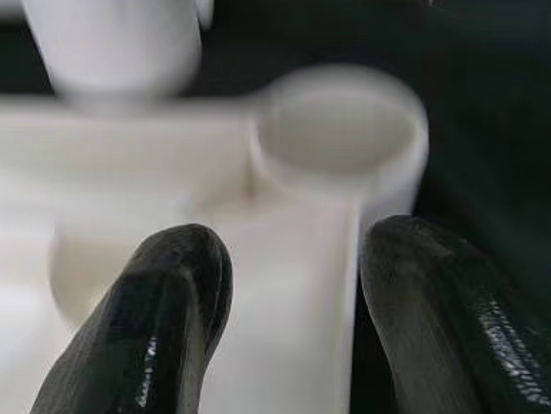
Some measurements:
**Tell me the distance from the camera to the spot at pixel (168, 281).**
Close to 7.1 cm.

**For this image, determine the depth of the spot at pixel (166, 290).**
7.0 cm.

**Range to the spot at pixel (438, 249)?**
Depth: 7.8 cm.

**Compare the depth of the spot at pixel (387, 224) and the spot at pixel (497, 351). Which is farther?**
the spot at pixel (387, 224)

**For this image, is the spot at pixel (391, 249) less than 10 cm away from the camera? True or false?**
True.

**is the camera less than 5.1 cm away from the spot at pixel (169, 278)
True or false?**
False.

